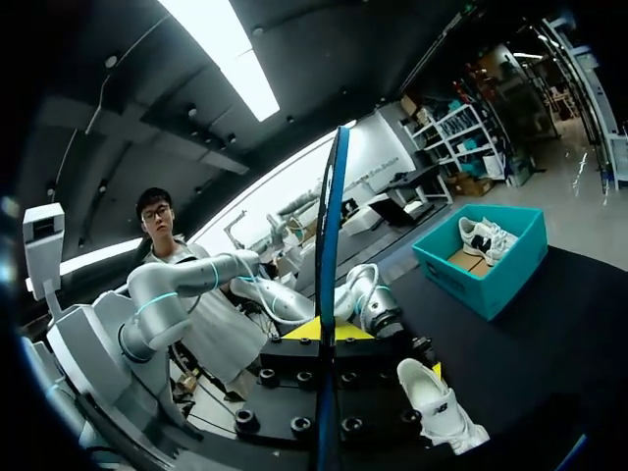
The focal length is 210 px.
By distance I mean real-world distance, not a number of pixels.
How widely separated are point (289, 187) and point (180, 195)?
8.979 feet

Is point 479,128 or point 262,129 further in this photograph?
point 262,129

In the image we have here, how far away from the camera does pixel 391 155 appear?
4384 millimetres

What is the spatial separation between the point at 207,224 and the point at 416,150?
17.996 feet

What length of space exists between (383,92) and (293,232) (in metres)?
4.033

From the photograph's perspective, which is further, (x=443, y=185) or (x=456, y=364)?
(x=443, y=185)

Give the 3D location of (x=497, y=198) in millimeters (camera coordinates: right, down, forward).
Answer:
(2460, -626, 2225)

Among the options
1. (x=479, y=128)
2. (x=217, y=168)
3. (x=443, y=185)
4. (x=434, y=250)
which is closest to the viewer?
(x=434, y=250)

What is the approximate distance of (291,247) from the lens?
15.388ft

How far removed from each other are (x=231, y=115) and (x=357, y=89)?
3212mm

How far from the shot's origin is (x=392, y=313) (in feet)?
1.454

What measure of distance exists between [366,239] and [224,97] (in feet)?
9.109

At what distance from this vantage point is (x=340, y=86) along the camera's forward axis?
376.6 cm

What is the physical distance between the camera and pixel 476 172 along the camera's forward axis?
285.9 cm

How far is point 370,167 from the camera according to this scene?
4443mm

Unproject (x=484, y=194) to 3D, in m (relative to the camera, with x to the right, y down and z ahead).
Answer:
(2.539, -0.768, 2.629)

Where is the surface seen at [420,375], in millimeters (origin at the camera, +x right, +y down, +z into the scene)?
(172, 254, 303)

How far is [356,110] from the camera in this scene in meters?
4.236

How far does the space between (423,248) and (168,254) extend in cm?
100.4

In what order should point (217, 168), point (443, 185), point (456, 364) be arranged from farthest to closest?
1. point (217, 168)
2. point (443, 185)
3. point (456, 364)

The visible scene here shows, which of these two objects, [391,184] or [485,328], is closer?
[485,328]

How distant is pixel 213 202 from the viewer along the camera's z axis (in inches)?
181.55

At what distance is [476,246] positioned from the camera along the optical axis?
0.556 metres
